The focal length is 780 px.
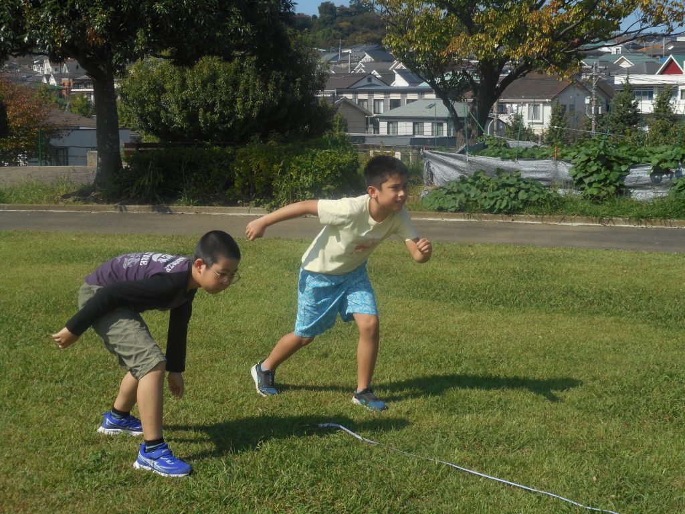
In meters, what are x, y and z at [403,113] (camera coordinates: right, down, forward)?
(4.73, -11.22, 60.69)

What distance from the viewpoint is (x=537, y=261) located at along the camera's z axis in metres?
9.77

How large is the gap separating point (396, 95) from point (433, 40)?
2033 inches

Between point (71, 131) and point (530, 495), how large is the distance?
136 ft

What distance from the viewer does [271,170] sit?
1499 centimetres

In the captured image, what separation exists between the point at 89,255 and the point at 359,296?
232 inches

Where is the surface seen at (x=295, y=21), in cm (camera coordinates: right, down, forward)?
(-126, -631, 2077)

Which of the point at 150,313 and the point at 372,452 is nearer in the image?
the point at 372,452

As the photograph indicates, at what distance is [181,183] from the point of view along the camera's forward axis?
15805mm

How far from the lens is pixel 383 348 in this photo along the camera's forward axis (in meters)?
6.11

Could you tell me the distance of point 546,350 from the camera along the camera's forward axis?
240 inches

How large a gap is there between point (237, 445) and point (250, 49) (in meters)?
15.9

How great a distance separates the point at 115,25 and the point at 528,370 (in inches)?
440

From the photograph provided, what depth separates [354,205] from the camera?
473cm

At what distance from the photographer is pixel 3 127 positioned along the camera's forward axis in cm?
3109

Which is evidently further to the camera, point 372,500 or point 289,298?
point 289,298

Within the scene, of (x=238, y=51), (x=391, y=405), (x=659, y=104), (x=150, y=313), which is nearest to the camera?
(x=391, y=405)

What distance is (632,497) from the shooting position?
365 centimetres

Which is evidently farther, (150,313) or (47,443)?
(150,313)

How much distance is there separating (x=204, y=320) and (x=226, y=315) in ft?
0.82

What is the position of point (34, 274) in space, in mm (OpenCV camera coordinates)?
(-3402, 196, 8570)

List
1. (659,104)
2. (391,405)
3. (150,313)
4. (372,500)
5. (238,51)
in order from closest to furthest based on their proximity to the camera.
(372,500) < (391,405) < (150,313) < (238,51) < (659,104)

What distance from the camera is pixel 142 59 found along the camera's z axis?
1465cm
